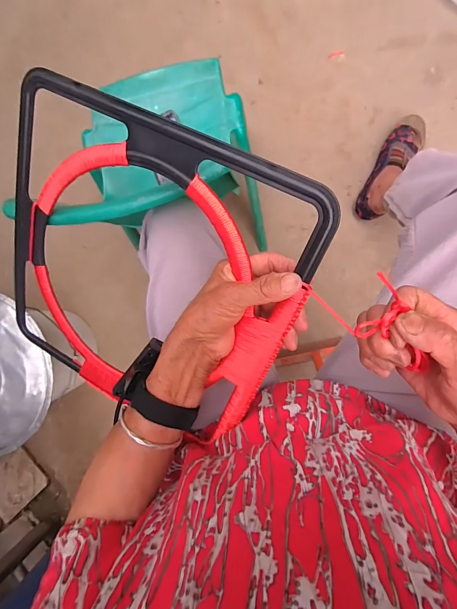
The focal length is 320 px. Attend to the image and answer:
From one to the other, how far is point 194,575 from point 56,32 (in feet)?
4.212

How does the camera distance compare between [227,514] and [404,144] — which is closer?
[227,514]

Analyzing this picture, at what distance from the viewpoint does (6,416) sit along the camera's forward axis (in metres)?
0.637

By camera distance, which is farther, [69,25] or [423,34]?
[69,25]

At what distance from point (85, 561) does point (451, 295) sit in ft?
1.427

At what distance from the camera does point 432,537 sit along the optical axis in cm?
19.7

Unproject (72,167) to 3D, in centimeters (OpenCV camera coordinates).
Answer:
(-15.2, -13.3, 30.9)

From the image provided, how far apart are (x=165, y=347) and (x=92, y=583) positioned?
18.2 cm

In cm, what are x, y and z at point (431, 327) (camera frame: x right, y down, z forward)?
(13.9, 1.6, 21.7)

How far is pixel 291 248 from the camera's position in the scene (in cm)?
82.1

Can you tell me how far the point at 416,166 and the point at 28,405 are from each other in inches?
34.21

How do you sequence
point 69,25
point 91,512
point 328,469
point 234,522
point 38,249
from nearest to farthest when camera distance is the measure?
point 234,522, point 328,469, point 91,512, point 38,249, point 69,25

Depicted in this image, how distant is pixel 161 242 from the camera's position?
0.378 meters

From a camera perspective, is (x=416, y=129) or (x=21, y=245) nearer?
(x=21, y=245)

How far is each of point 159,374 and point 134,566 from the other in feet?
0.477

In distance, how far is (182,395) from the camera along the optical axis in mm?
299

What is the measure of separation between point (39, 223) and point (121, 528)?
32.1 cm

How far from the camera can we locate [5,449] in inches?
26.21

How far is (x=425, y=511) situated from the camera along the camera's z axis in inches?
8.35

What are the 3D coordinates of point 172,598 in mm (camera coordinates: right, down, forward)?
(-33, 173, 186)

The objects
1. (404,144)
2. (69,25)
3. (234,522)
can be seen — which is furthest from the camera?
(69,25)

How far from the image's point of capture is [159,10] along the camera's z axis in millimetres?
818

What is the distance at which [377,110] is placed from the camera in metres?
0.765
